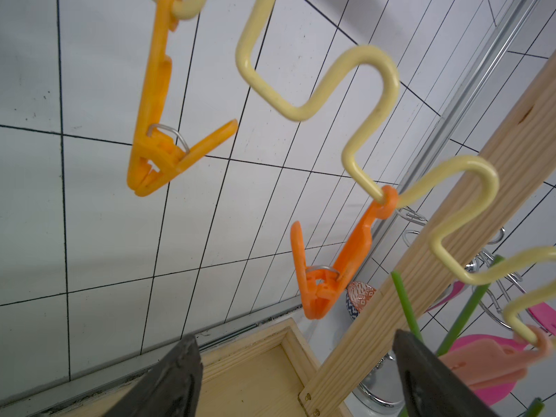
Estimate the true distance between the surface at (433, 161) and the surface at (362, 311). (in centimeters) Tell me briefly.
Estimated: 39.2 centimeters.

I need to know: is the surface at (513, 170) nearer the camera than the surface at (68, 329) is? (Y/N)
Y

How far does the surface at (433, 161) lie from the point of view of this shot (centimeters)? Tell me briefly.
Depth: 50.1 centimeters.

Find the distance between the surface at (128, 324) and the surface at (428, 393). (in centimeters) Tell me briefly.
My estimate is 35.7 centimeters.

